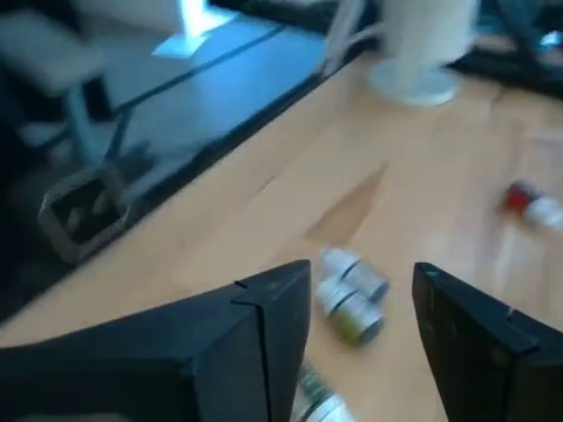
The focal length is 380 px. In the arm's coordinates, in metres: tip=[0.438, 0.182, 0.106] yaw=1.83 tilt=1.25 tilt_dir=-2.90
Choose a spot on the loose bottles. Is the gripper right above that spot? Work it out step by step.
Loose bottles: at (352, 292)
Spot straight below the gripper: below the picture
Error right in the picture ≈ 0.006 m
Error up in the picture ≈ 0.065 m
Picture right, in the arm's axes = (cos(yaw), sin(yaw)) = (cos(1.83), sin(1.83)) = (-0.256, 0.967)
Picture up, in the arm's axes = (-sin(yaw), cos(yaw)) = (-0.967, -0.256)
Move = error right · picture right + error up · picture up = 0.006 · (-0.256, 0.967) + 0.065 · (-0.967, -0.256) = (-0.064, -0.011) m
New position = tip + move = (0.438, 0.182) + (-0.064, -0.011) = (0.374, 0.171) m
Length of the move = √((-0.064)² + (-0.011)²) = 0.065 m
Lined up (within 0.02 m)? 0.065 ≥ 0.02, so no
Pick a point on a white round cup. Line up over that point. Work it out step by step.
White round cup: at (425, 47)
Spot straight below the gripper: below the picture
Error right in the picture ≈ 0.083 m
Error up in the picture ≈ 0.321 m
Picture right, in the arm's axes = (cos(yaw), sin(yaw)) = (cos(1.83), sin(1.83)) = (-0.256, 0.967)
Picture up, in the arm's axes = (-sin(yaw), cos(yaw)) = (-0.967, -0.256)
Move = error right · picture right + error up · picture up = 0.083 · (-0.256, 0.967) + 0.321 · (-0.967, -0.256) = (-0.332, -0.002) m
New position = tip + move = (0.438, 0.182) + (-0.332, -0.002) = (0.106, 0.180) m
Length of the move = √((-0.332)² + (-0.002)²) = 0.332 m
Lined up already (within 0.02 m)? 0.332 ≥ 0.02, so no
